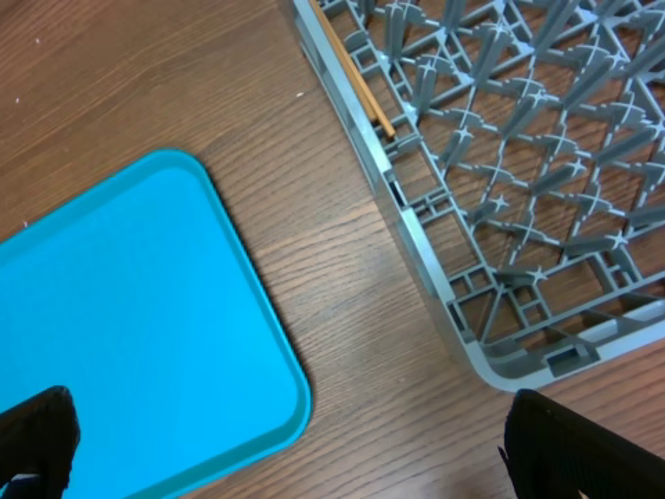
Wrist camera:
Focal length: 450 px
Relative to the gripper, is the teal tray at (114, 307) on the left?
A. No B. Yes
B.
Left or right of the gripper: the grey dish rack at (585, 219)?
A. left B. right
B.
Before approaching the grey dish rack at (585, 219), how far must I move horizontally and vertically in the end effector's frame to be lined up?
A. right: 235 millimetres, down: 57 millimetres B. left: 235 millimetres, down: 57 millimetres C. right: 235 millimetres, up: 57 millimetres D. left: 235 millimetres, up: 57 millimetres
A.
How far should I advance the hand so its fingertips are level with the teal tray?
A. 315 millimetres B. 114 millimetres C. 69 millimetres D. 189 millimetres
A.
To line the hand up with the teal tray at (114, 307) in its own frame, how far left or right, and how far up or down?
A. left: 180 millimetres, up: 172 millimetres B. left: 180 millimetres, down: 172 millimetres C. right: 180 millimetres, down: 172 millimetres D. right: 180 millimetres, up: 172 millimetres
B.
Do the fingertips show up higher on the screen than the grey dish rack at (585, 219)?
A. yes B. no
B.
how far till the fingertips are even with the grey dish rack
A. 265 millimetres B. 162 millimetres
A.
